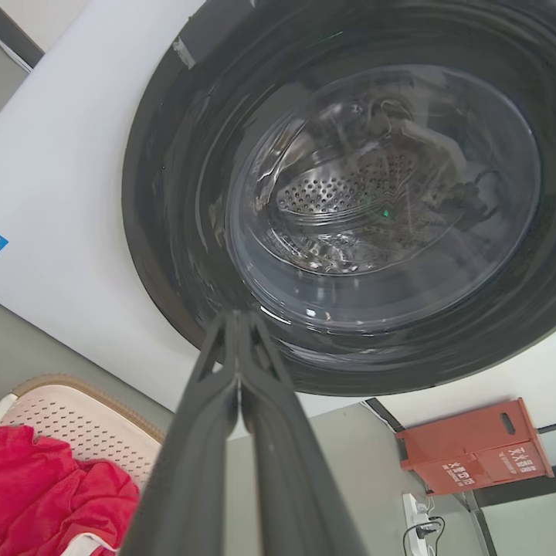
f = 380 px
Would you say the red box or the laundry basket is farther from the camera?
The red box.

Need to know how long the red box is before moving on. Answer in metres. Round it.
0.40 m.

